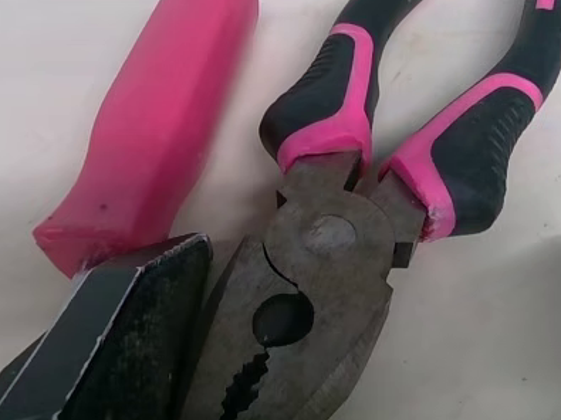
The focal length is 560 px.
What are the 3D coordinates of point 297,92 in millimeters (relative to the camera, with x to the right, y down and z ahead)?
(3, -21, 101)

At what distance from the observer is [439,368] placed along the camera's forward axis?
91 millimetres

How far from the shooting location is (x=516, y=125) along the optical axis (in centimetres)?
9.7

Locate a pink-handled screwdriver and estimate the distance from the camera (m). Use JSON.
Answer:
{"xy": [152, 112], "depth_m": 0.101}

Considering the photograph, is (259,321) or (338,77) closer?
(259,321)

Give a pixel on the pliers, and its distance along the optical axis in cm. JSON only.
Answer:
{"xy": [358, 234], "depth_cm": 8.5}

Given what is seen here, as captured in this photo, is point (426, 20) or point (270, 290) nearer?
point (270, 290)

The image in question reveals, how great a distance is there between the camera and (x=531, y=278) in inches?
3.86

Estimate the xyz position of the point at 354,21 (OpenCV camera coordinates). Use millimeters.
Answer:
(15, -38, 113)

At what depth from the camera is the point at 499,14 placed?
13.4cm

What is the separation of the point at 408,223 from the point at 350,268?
0.013 m

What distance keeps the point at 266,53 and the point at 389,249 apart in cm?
6.7

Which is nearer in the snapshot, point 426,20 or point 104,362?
point 104,362

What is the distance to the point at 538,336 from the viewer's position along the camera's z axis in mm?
92

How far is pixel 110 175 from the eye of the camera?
9.5cm

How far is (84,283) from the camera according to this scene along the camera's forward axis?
2.90 inches

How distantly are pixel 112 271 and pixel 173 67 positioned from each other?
0.047 meters

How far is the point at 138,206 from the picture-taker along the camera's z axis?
93 mm

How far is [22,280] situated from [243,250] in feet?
0.145
